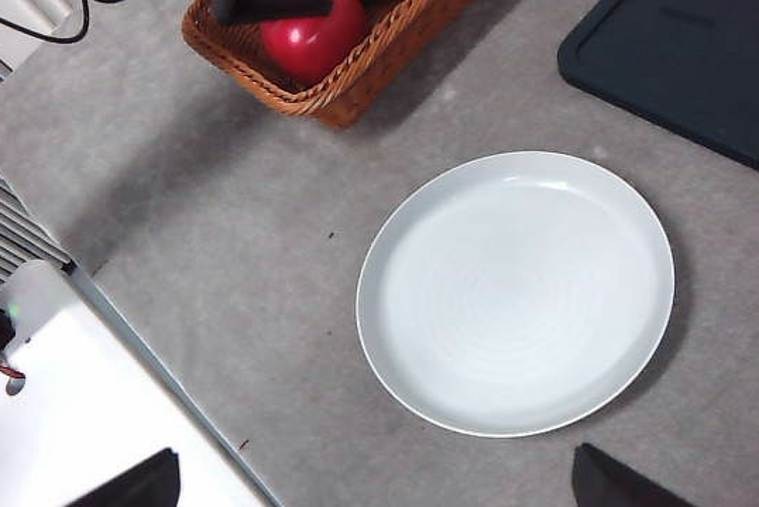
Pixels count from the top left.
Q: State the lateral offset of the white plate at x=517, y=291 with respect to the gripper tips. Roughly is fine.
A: 86 mm to the right
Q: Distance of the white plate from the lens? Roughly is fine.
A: 389 mm
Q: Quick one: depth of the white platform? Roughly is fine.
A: 483 mm
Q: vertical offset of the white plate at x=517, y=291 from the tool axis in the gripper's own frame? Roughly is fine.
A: 56 mm down
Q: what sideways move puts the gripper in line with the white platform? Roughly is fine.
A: 259 mm to the left
